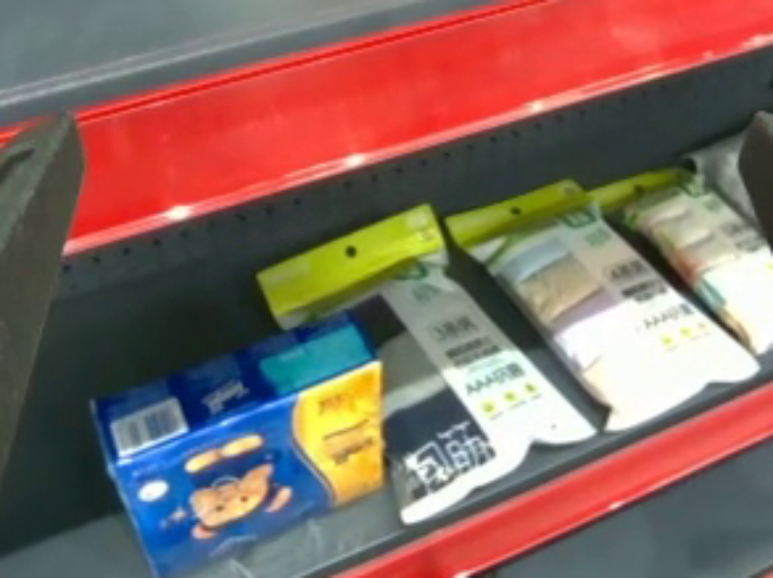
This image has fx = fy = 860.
(1) Does the blue box measure less than 20 cm from side to side?
Solution: yes
